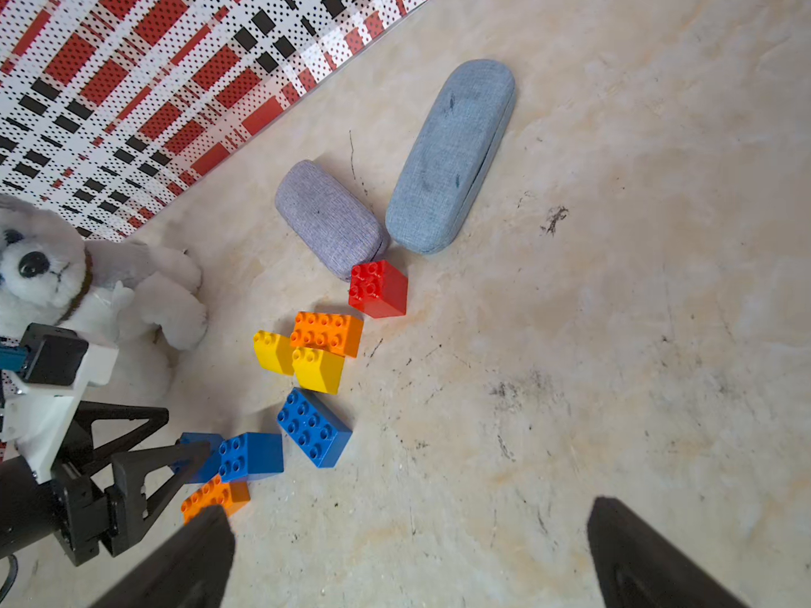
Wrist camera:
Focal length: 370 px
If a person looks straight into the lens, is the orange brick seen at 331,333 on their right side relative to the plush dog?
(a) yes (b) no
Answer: (b) no
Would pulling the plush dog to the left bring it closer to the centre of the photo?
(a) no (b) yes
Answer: (a) no
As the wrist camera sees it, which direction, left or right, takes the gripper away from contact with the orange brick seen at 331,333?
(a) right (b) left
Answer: (a) right
